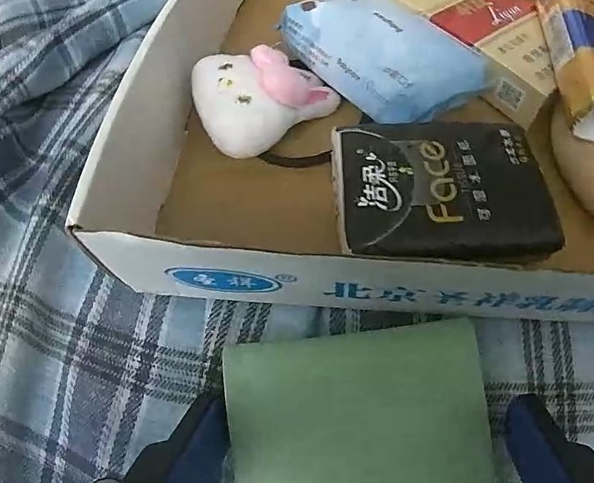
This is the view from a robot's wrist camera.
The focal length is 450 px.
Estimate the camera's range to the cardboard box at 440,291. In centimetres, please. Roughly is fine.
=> 11 cm.
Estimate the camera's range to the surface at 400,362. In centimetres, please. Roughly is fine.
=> 11 cm.
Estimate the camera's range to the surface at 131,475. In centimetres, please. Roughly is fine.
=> 8 cm.
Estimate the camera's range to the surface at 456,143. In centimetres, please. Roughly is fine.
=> 13 cm.
